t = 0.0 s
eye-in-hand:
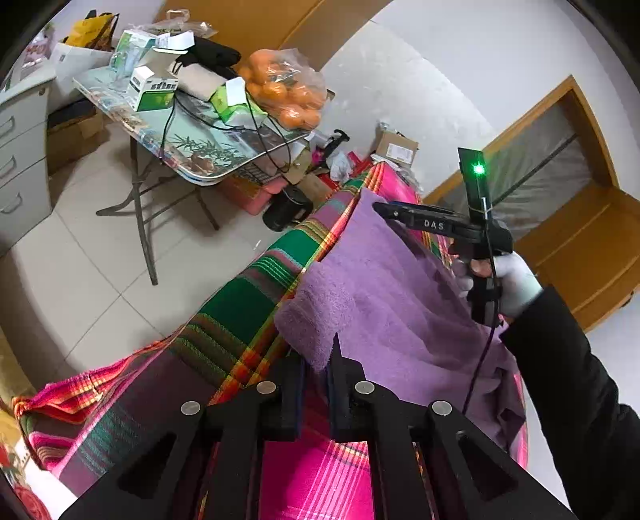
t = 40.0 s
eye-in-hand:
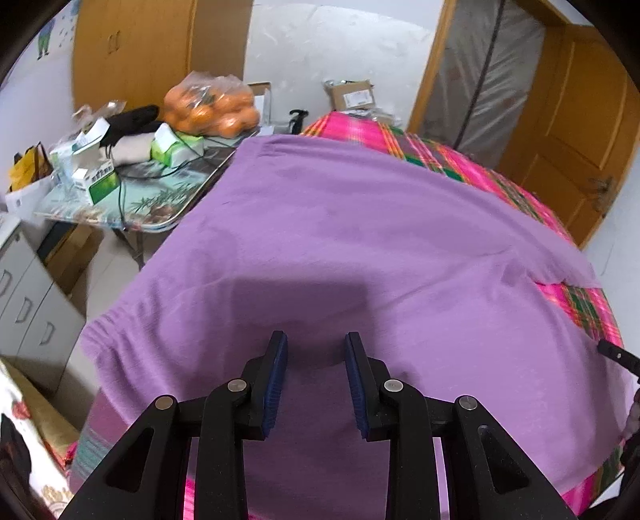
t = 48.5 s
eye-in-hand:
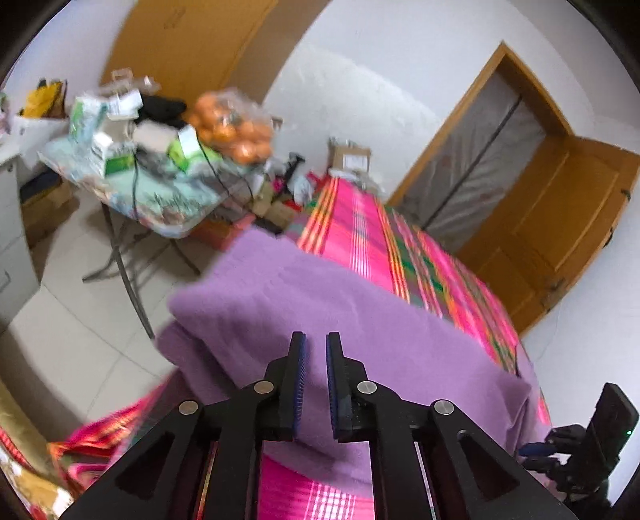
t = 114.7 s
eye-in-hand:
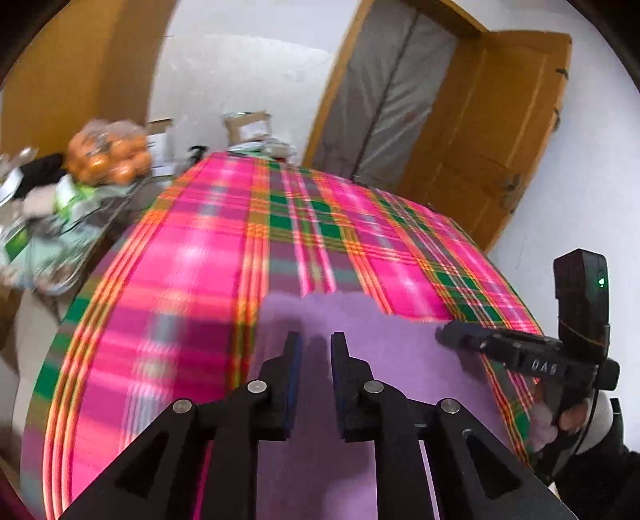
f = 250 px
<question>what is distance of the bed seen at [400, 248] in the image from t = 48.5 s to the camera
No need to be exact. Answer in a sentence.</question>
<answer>The bed seen at [400, 248] in the image from t = 48.5 s has a depth from the camera of 0.47 m.</answer>
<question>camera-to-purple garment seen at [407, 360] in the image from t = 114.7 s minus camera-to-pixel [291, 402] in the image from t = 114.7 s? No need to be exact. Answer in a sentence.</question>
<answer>From the camera, the purple garment seen at [407, 360] in the image from t = 114.7 s is more distant than pixel [291, 402] in the image from t = 114.7 s by 0.10 m.</answer>
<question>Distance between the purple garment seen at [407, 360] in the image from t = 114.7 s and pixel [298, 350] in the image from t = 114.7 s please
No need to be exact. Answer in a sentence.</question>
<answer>A straight line from the purple garment seen at [407, 360] in the image from t = 114.7 s to pixel [298, 350] in the image from t = 114.7 s would be 0.11 m long.</answer>
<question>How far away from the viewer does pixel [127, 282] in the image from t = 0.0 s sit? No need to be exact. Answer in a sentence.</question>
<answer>Pixel [127, 282] in the image from t = 0.0 s is at a depth of 0.66 m.</answer>
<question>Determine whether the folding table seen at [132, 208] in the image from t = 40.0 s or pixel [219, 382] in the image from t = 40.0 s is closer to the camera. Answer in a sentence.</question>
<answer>Comparing how far the folding table seen at [132, 208] in the image from t = 40.0 s and pixel [219, 382] in the image from t = 40.0 s are from the camera, the nearer is pixel [219, 382] in the image from t = 40.0 s.</answer>
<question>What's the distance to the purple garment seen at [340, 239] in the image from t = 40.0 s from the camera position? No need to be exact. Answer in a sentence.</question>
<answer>The camera sees the purple garment seen at [340, 239] in the image from t = 40.0 s at a depth of 0.18 m.</answer>
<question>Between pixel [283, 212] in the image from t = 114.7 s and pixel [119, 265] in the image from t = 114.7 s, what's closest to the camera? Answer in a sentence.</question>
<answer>Pixel [283, 212] in the image from t = 114.7 s and pixel [119, 265] in the image from t = 114.7 s differ in depth, and the closer of them is pixel [119, 265] in the image from t = 114.7 s.</answer>
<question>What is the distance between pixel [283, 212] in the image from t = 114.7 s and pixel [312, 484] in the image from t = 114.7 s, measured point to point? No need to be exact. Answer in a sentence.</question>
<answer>A string stretched from pixel [283, 212] in the image from t = 114.7 s to pixel [312, 484] in the image from t = 114.7 s would measure 0.35 m.</answer>
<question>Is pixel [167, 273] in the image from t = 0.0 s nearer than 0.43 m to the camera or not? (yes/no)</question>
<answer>No.</answer>
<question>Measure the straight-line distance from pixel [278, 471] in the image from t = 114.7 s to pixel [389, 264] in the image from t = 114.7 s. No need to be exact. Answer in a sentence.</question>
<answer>Going straight from pixel [278, 471] in the image from t = 114.7 s to pixel [389, 264] in the image from t = 114.7 s covers 0.30 m.</answer>
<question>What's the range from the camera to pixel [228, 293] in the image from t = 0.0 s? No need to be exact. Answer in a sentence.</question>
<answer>Pixel [228, 293] in the image from t = 0.0 s appears at a camera distance of 0.14 m.</answer>
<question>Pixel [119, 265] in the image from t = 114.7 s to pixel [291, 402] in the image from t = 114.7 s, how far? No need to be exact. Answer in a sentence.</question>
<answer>The direct distance between pixel [119, 265] in the image from t = 114.7 s and pixel [291, 402] in the image from t = 114.7 s works out to 0.24 m.</answer>
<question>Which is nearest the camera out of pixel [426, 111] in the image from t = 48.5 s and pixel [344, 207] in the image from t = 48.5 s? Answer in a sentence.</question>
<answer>Comparing pixel [426, 111] in the image from t = 48.5 s and pixel [344, 207] in the image from t = 48.5 s, the smaller distance from the camera belongs to pixel [344, 207] in the image from t = 48.5 s.</answer>
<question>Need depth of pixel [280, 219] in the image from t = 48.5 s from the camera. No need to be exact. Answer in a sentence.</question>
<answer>Pixel [280, 219] in the image from t = 48.5 s has a depth from the camera of 1.26 m.</answer>
